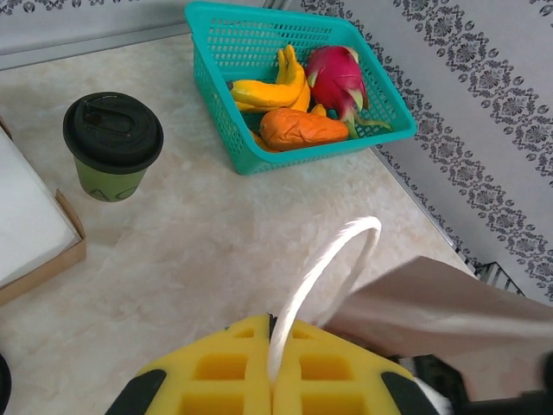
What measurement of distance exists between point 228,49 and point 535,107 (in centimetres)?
50.4

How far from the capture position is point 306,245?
1.666 ft

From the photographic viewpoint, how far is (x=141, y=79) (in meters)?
0.501

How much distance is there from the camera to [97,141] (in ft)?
0.987

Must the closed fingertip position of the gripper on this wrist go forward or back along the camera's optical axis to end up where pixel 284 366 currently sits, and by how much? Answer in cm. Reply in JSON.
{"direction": "back", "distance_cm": 2.7}

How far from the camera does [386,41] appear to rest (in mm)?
645

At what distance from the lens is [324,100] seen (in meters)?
0.605

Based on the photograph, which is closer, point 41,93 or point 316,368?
point 316,368

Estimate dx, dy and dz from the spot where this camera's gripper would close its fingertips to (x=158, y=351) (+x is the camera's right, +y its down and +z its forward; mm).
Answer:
(-121, 117, 268)

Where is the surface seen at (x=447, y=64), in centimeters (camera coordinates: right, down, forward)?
(31.2, -25.8, 59.5)

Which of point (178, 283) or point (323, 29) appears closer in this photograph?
point (178, 283)

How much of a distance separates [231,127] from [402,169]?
0.455m

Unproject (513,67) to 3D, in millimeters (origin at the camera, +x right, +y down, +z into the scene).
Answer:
(388, -227, 536)

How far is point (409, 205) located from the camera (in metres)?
0.660

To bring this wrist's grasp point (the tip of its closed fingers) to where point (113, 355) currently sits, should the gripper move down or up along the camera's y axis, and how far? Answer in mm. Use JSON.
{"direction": "down", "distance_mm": 113}

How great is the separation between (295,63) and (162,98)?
23.3cm

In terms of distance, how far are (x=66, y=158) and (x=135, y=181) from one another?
0.114m

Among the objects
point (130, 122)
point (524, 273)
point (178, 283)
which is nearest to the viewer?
point (130, 122)

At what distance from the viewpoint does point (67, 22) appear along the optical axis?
18.42 inches

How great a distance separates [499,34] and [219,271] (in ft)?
1.841

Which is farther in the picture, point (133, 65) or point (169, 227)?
point (133, 65)

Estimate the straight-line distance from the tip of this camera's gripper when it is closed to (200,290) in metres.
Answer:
0.333

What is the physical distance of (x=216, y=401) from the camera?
6.0 centimetres

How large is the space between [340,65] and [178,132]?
297 mm

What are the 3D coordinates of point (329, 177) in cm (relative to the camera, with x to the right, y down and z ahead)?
(10.2, -5.7, 59.1)

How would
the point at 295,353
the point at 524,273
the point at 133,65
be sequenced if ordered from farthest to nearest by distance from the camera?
the point at 524,273
the point at 133,65
the point at 295,353

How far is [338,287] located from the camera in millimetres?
502
